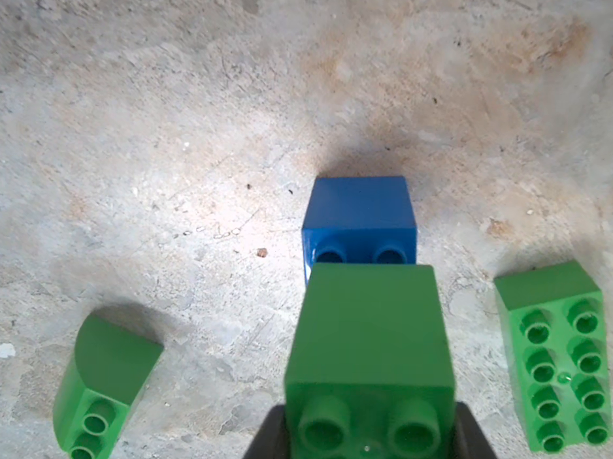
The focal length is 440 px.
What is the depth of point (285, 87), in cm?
14.7
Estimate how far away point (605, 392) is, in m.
0.161
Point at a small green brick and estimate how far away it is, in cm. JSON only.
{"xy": [548, 300], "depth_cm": 15.1}
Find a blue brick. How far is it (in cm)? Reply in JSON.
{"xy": [361, 219], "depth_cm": 12.6}
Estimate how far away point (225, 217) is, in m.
0.162
